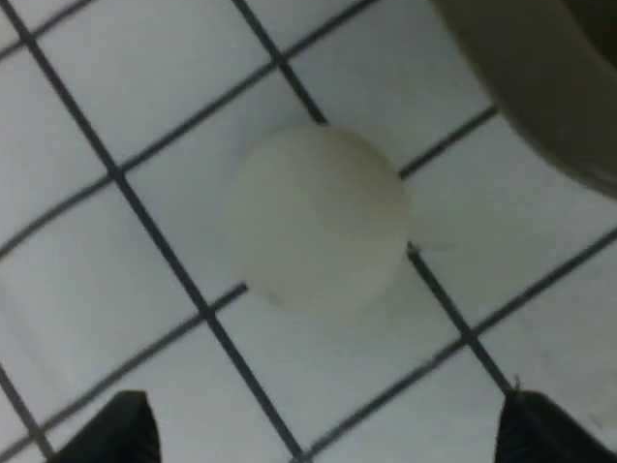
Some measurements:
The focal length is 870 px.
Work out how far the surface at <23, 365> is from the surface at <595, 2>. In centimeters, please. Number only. 15.7
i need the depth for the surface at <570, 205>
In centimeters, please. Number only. 20.4
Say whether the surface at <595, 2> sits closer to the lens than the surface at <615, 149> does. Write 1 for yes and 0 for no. 0
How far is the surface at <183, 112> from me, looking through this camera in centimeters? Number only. 21.0
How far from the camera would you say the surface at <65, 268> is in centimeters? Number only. 20.5
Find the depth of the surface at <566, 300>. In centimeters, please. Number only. 20.1
